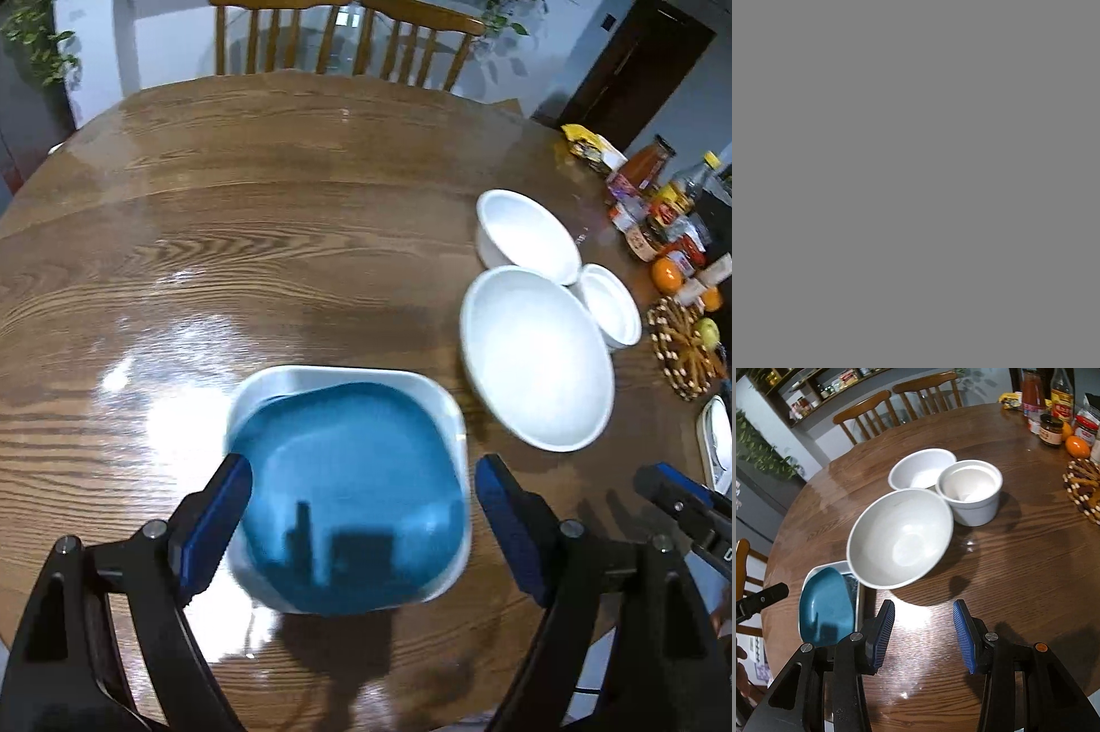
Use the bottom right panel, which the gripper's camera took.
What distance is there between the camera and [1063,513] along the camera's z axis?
18.7 centimetres

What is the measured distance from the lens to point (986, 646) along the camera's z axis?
68 mm

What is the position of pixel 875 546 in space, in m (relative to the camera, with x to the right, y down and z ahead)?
(-0.060, -0.005, 0.242)

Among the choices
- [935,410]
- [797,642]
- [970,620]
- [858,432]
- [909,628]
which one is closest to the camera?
[970,620]

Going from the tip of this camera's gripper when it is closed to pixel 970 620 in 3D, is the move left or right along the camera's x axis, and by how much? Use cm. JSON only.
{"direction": "right", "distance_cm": 2.3}

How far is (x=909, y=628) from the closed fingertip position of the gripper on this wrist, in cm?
8.9

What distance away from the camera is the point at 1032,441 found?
0.907ft

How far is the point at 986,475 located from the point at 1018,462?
0.13 metres

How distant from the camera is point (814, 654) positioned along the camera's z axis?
0.06 metres

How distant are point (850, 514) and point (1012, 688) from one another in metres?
0.38

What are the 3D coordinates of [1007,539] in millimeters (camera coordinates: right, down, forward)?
(116, -15, 205)

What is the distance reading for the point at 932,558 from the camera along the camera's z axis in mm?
213

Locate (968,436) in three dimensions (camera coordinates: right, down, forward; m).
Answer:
(0.119, -0.281, 0.347)

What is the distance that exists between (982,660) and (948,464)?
0.926ft

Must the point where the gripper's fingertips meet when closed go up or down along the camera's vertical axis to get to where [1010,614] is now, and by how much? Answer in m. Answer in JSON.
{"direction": "down", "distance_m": 0.028}

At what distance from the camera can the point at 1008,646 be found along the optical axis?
0.06m

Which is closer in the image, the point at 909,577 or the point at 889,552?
the point at 909,577

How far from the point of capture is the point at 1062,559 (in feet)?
0.54

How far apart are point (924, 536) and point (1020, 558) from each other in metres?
0.13

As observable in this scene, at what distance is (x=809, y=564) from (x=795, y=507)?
371mm

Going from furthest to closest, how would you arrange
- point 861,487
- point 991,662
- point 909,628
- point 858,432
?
1. point 858,432
2. point 861,487
3. point 909,628
4. point 991,662

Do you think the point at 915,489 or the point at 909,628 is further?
the point at 915,489

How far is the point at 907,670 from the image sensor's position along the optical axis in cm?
17.2

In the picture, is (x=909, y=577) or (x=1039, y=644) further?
(x=909, y=577)

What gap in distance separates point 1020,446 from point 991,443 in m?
0.07

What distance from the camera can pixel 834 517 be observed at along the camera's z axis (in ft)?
1.20

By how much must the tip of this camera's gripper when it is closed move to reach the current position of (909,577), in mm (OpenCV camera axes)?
(-16, -10, 79)
